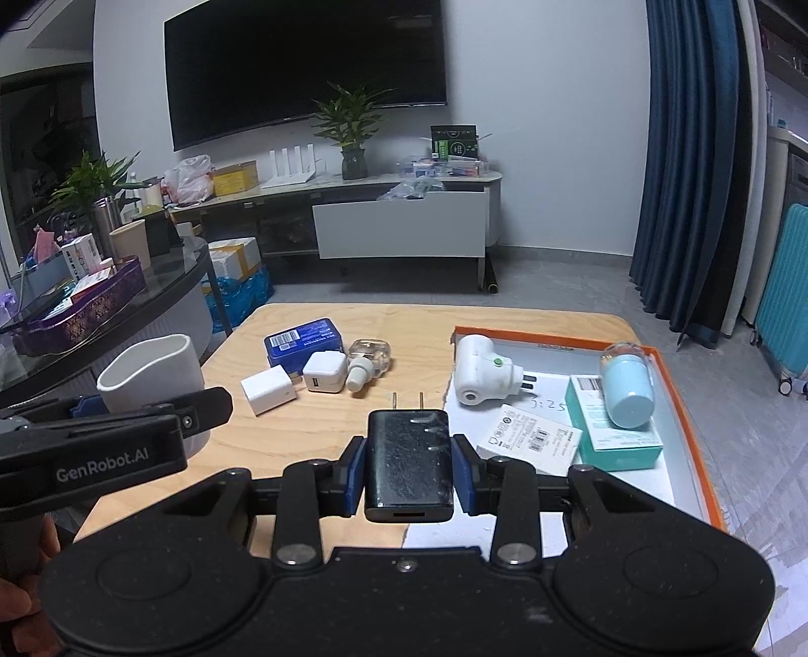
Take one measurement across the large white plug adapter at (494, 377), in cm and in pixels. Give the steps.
True size: about 6.2 cm
Opposite edges: (486, 337), (499, 399)
Size in pixels = sqrt((499 - 486)^2 + (399 - 337)^2) = 63 px
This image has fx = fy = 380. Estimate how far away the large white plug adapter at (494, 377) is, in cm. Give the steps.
Distance from the camera = focal length * true size / size in pixels = 380 * 6.2 / 63 = 37.4 cm
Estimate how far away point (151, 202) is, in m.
1.423
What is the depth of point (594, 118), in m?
1.248
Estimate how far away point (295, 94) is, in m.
1.320
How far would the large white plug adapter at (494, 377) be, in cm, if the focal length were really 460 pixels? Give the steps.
Distance from the camera = focal length * true size / size in pixels = 460 * 6.2 / 63 = 45.3 cm
